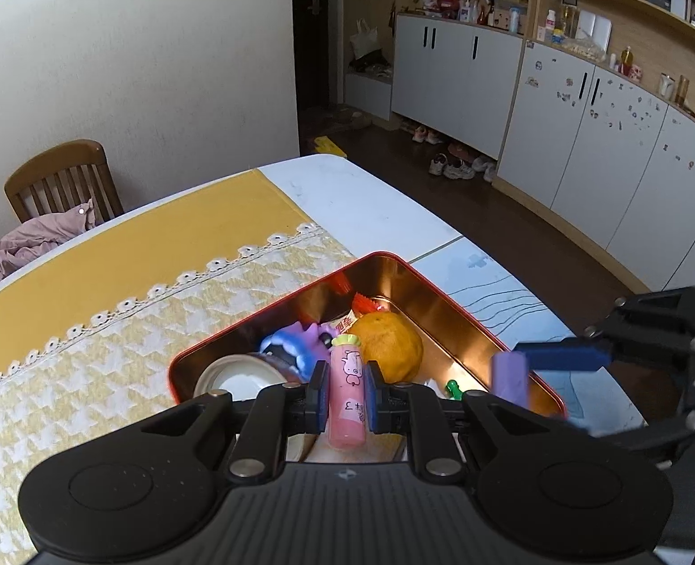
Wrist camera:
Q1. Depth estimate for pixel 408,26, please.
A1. 174.9 cm.

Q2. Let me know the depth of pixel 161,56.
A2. 72.3 cm.

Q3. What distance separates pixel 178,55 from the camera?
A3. 75.4 cm.

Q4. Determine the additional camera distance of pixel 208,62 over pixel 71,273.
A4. 51.7 cm.

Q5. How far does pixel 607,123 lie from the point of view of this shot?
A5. 109.4 cm.

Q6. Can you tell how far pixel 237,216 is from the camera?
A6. 38.2 cm.

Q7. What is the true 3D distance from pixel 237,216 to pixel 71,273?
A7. 23.4 cm.

